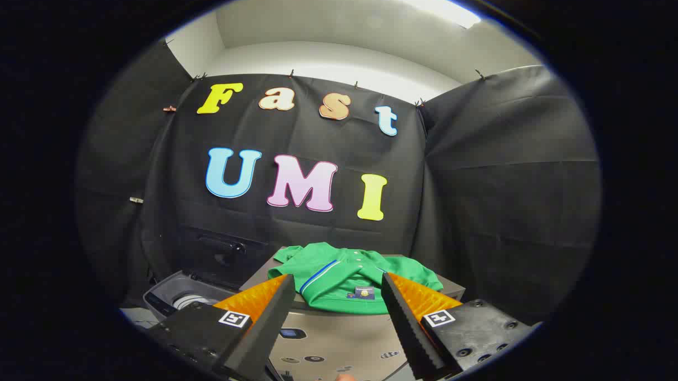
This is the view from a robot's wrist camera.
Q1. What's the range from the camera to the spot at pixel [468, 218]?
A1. 69.9 cm.

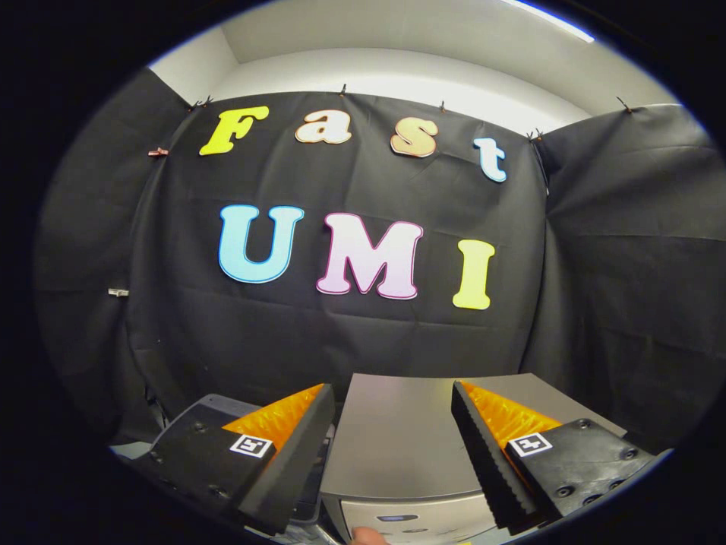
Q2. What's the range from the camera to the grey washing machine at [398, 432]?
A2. 25.0 cm.

